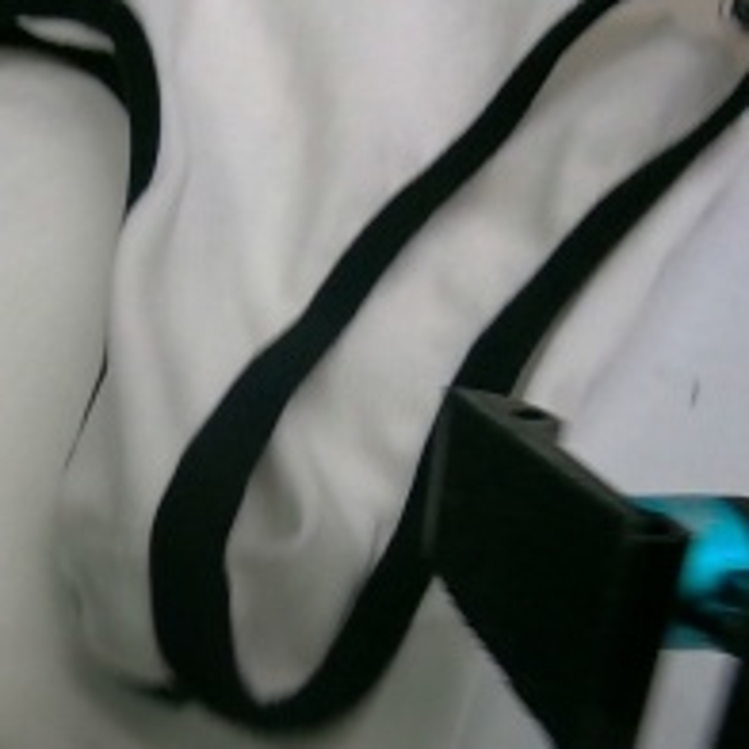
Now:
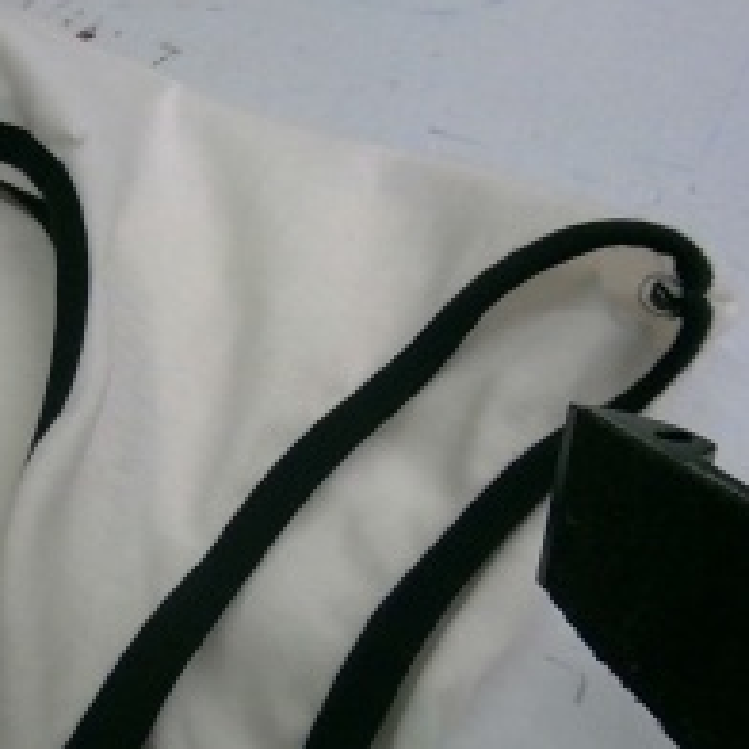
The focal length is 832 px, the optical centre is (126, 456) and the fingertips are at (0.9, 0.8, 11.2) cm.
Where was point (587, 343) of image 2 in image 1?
[666, 76]
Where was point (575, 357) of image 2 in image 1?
[654, 91]
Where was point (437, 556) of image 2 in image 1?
[530, 291]
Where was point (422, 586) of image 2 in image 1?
[516, 320]
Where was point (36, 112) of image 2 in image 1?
out of view
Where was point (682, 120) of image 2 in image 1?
out of view
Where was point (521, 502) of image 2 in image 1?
[611, 232]
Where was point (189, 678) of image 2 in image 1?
[295, 408]
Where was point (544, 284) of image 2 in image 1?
[612, 31]
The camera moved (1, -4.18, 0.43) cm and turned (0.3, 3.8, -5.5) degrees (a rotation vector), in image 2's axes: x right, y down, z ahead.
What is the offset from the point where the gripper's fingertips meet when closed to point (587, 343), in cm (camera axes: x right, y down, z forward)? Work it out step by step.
Same point in image 1: (666, 76)
Lens distortion: small
Corrected for the turn = (666, 76) rotated by (-0.3, -3.8, 5.5) degrees = (621, 145)
Disparity in y = 145 - 343 = -198 px
Pixels from centre = 145 - 456 = -311 px
Depth = (focal length · move down - pixels from centre · move ahead) / disparity = (832 · (-4.18) - (-311) · 0.43) / (-198) = (-3477.76 - (-133.73)) / (-198) = -3344.03 / (-198) = 16.9 cm
Right of the camera = (x - centre x) · depth / focal length = (587 - 126) · 16.9 / 832 = 9.4 cm
Down from the camera = (y - centre y) · depth / focal length = (343 - 456) · 16.9 / 832 = -2.3 cm
From the fingertips = (right, down, depth) - fingertips = (9.4, -2.3, 16.9) - (0.9, 0.8, 11.2) = (8.5, -3.1, 5.7) cm
Is that point where the fingertips would close? no
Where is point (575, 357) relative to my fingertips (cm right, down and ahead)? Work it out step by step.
Same point in image 1: (654, 91)
Lens distortion: small
Corrected for the turn = (654, 91) rotated by (-0.3, -3.8, 5.5) degrees = (609, 158)
Disparity in y = 158 - 357 = -199 px
Pixels from centre = 158 - 456 = -298 px
Depth = (focal length · move down - pixels from centre · move ahead) / disparity = (832 · (-4.18) - (-298) · 0.43) / (-199) = (-3477.76 - (-128.14)) / (-199) = -3349.62 / (-199) = 16.8 cm
Right of the camera = (x - centre x) · depth / focal length = (575 - 126) · 16.8 / 832 = 9.1 cm
Down from the camera = (y - centre y) · depth / focal length = (357 - 456) · 16.8 / 832 = -2.0 cm
From the fingertips = (right, down, depth) - fingertips = (9.1, -2.0, 16.8) - (0.9, 0.8, 11.2) = (8.2, -2.8, 5.6) cm
Is that point where the fingertips would close? no
